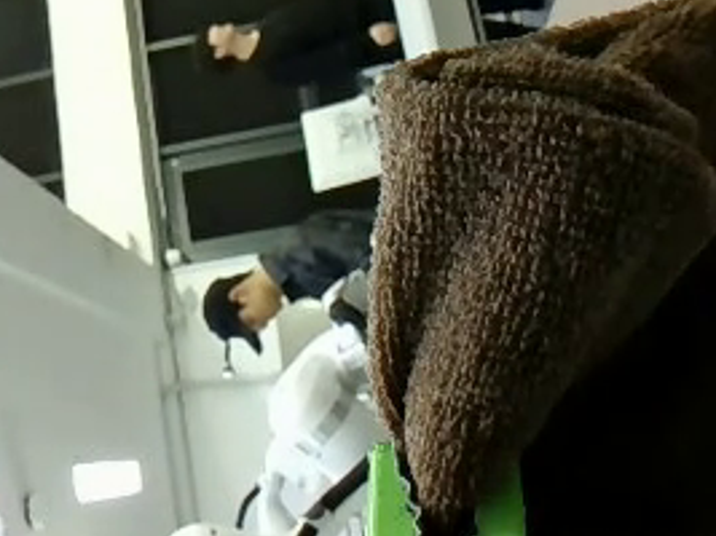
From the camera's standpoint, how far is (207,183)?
6.60 m

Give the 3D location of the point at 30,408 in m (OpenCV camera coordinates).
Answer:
(-1.371, 0.608, 3.952)

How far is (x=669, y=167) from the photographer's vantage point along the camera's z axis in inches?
4.37

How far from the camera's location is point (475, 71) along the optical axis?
0.12m

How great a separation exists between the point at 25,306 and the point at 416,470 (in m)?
4.24

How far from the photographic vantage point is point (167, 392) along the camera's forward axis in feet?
19.61

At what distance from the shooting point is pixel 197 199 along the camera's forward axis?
260.04 inches

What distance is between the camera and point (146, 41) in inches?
262.25

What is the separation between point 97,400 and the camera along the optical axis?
4.83 meters

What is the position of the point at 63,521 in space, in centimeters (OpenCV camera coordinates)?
(-125.9, 111.5, 402.5)

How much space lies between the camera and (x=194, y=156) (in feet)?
21.67

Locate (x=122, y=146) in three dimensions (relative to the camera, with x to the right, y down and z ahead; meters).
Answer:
(-1.592, -0.824, 6.461)

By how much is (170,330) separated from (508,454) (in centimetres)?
627.8

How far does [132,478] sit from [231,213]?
2.15 metres

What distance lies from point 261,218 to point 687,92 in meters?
6.49

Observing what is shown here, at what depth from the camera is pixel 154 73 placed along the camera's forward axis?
665.2cm
